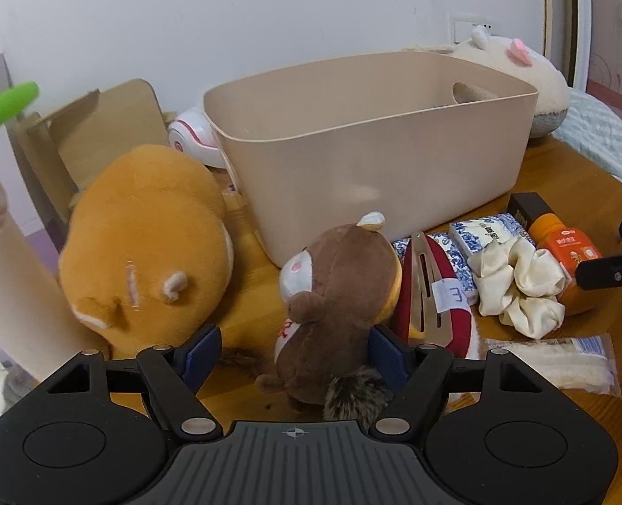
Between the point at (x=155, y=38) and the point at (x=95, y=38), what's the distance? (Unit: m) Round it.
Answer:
About 0.10 metres
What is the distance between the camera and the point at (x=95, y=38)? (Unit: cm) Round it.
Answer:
About 32 centimetres
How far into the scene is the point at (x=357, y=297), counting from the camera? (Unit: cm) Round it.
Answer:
About 16 centimetres
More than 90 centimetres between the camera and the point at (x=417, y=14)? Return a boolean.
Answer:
False
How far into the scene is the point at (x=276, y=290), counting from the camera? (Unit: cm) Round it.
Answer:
About 25 centimetres
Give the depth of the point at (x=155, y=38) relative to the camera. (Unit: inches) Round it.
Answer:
About 14 inches
